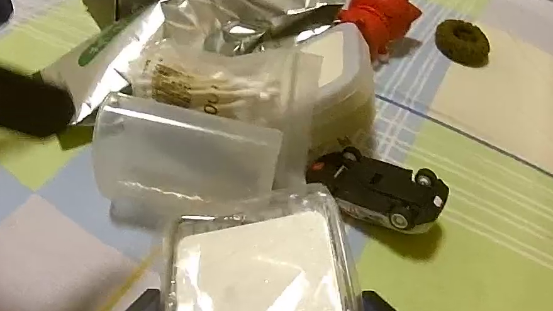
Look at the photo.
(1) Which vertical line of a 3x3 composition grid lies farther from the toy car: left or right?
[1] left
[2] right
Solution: [1]
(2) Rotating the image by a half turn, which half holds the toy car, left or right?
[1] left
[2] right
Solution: [1]
